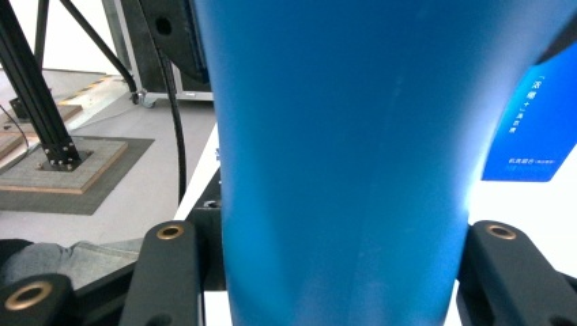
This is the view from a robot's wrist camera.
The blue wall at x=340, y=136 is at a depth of 1.8 inches.
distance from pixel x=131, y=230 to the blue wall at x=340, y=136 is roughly 49.7 inches
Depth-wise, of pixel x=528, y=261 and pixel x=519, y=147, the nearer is pixel x=528, y=261.
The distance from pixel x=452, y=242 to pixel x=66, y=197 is 60.9 inches.
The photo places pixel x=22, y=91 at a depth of 45.9 inches.
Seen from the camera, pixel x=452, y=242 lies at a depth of 2.4 inches.
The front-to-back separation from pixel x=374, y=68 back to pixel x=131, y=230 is 42.6 inches.
